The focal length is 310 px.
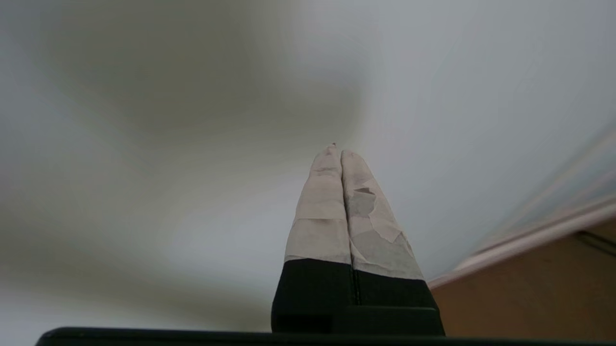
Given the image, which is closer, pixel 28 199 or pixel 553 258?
pixel 28 199

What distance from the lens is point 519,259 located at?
100.2 cm

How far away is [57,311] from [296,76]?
0.329 metres

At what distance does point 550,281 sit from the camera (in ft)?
3.112

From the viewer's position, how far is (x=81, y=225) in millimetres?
236

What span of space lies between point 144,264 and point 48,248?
0.078 m

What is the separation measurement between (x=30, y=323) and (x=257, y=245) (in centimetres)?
23.0

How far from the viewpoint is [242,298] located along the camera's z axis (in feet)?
1.438

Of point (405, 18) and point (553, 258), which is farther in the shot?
point (553, 258)

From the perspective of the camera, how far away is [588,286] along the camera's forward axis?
93.3 cm

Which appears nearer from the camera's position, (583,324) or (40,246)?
(40,246)

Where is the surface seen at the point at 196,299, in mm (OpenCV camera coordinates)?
(-145, 159, 393)

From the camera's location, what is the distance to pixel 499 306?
911 mm

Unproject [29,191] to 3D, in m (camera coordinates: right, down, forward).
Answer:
(-0.184, 0.011, 0.201)

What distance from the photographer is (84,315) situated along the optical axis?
32.5cm

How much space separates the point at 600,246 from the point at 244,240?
1181mm

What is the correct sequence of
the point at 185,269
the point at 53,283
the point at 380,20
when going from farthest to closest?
the point at 185,269 → the point at 53,283 → the point at 380,20

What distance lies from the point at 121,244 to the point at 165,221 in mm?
43

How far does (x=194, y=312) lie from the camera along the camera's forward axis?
42.0 centimetres

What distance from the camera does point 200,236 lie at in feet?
0.983

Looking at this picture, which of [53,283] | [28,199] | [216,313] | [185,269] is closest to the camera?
[28,199]

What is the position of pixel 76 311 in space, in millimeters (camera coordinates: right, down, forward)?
(-239, 140, 314)

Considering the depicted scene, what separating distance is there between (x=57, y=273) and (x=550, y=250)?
126.9 centimetres
